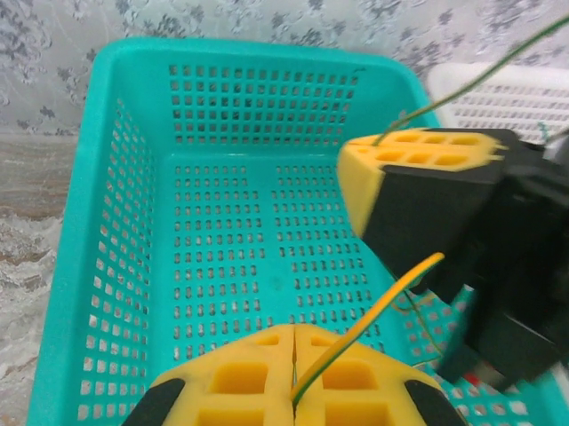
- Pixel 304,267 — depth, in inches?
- 12.2 inches
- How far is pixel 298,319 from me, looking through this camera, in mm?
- 285 millimetres
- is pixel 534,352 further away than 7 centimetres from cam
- yes
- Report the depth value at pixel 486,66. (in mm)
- 343 millimetres
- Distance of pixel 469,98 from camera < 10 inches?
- no
